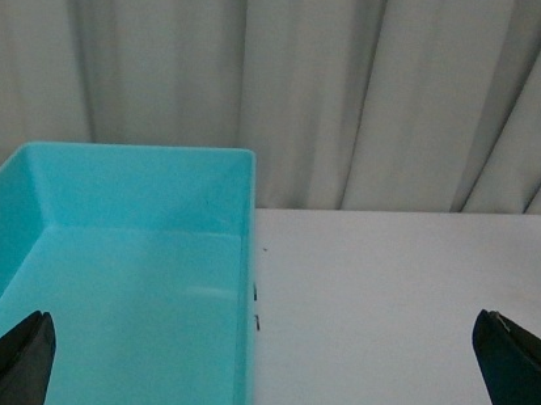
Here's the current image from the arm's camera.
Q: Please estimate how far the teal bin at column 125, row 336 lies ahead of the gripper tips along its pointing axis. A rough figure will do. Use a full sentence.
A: Depth-wise, along the approach, the teal bin at column 125, row 336 lies in front of the fingers by 10 inches.
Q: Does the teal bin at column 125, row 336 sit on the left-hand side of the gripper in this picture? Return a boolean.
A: true
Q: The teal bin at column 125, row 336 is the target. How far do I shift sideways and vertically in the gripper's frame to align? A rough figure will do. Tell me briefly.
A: Go 3 inches left and 10 inches down.
